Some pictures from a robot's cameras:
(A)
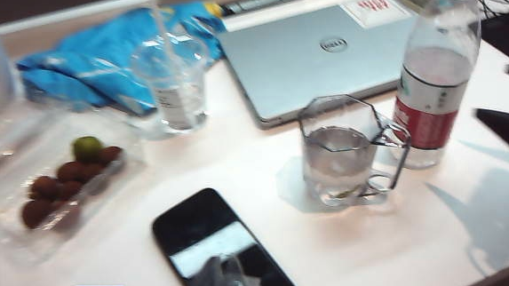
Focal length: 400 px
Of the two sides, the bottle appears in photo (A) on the right.
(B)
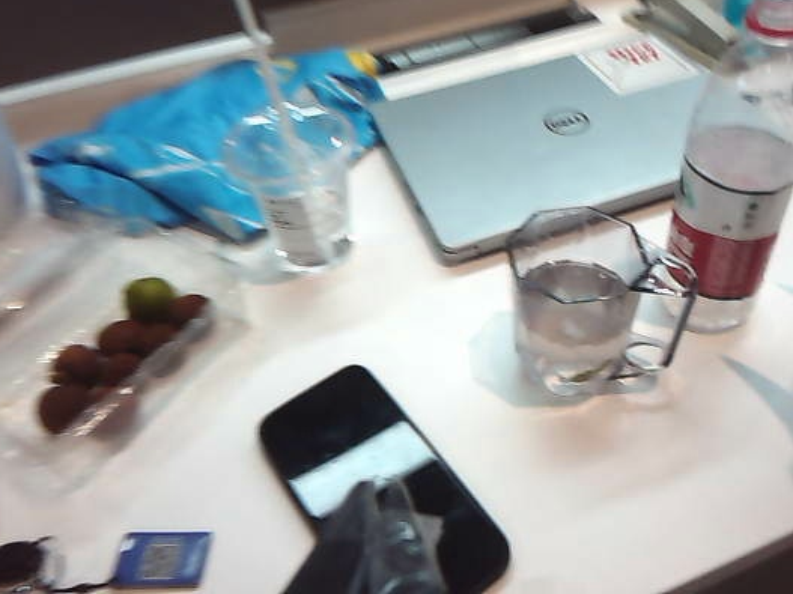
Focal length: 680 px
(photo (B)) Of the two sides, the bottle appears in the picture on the right.
